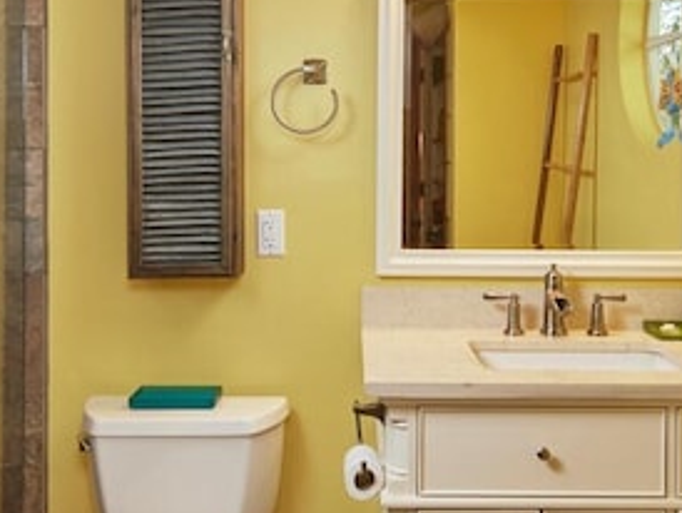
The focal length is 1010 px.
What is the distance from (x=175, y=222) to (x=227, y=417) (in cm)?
46

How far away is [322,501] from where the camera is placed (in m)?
2.40

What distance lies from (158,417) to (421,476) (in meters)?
0.67

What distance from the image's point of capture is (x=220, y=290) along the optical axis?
2.40 meters

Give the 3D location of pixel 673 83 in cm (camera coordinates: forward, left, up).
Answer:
(239, -78, 40)

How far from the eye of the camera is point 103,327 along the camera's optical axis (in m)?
2.40

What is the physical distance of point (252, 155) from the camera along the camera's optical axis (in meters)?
2.39

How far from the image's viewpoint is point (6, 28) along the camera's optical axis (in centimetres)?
239

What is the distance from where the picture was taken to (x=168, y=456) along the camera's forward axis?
2.13 m

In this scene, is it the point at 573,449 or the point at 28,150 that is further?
the point at 28,150

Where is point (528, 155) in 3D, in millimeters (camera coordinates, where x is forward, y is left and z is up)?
(2347, -436, 230)

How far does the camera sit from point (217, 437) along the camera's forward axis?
2.14 m

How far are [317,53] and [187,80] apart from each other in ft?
1.04

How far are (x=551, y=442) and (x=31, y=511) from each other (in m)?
1.33

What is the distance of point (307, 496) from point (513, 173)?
3.00ft

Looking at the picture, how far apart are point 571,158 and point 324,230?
598 mm

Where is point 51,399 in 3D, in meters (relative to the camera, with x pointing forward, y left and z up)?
(2.41, 0.69, -0.35)

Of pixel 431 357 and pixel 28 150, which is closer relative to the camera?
pixel 431 357

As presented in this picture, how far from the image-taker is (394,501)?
1.74 meters

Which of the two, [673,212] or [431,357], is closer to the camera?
[431,357]

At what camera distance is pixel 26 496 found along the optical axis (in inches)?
94.4
